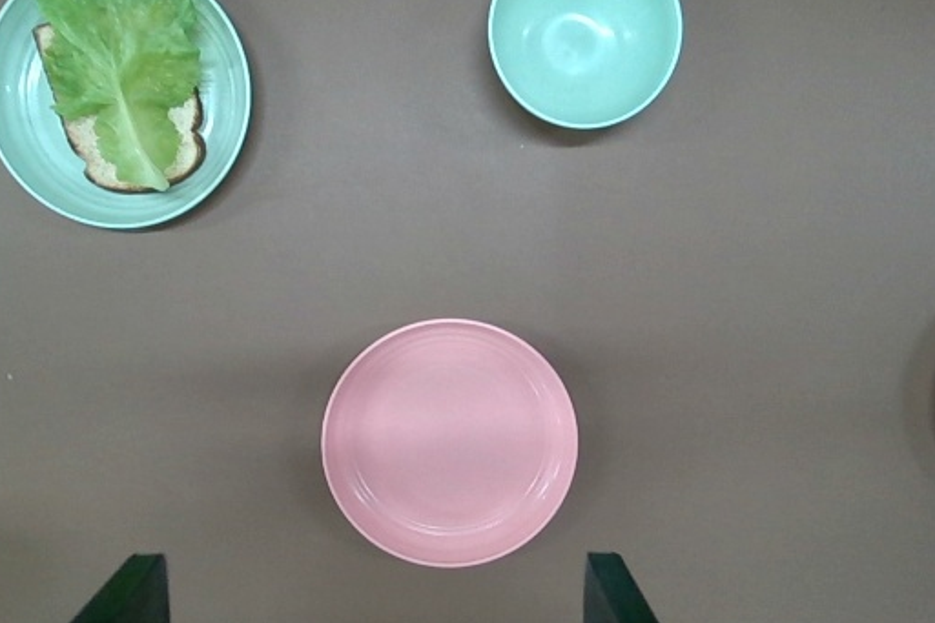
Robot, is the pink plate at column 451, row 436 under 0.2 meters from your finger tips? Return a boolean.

false

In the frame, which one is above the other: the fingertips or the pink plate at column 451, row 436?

the pink plate at column 451, row 436

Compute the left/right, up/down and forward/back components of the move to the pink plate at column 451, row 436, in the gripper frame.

0.032 meters right / 0.080 meters down / 0.397 meters forward

